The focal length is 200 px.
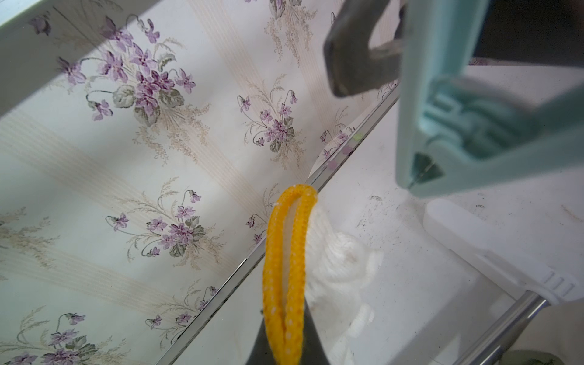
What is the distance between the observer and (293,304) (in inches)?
2.72

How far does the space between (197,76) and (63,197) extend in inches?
8.01

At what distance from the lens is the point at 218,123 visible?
0.309 meters

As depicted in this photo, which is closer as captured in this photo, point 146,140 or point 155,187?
point 146,140

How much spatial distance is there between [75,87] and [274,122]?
0.249m

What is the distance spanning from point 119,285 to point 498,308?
18.57 inches

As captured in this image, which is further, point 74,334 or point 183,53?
point 74,334

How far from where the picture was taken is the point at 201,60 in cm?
26.9

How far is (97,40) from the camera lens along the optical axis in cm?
20.8

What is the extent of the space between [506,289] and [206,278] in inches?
16.40

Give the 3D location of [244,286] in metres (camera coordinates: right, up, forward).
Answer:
(-0.076, -0.173, 0.357)

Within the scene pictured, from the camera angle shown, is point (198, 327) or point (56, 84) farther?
point (198, 327)

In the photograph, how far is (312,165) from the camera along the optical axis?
45.8 centimetres

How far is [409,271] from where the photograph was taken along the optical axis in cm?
26.6

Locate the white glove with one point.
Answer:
(341,262)

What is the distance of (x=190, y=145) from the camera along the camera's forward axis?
296 millimetres

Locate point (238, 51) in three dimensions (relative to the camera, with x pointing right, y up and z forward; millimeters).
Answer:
(-71, 172, 292)

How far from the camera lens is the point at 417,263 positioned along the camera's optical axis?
267 millimetres
